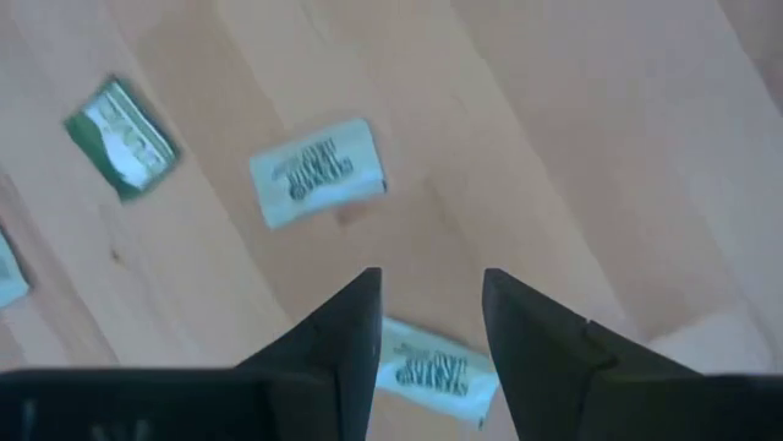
Suppose the green packet located at x=131, y=152 is dragged straight away from the small pale packet located at x=316, y=173. Which way does it move in the camera's view, right or left? Answer: left
If horizontal pixel positions are counted from the image's right edge, is the green packet located at x=131, y=152's value smaller or larger than the gripper's? Answer: larger
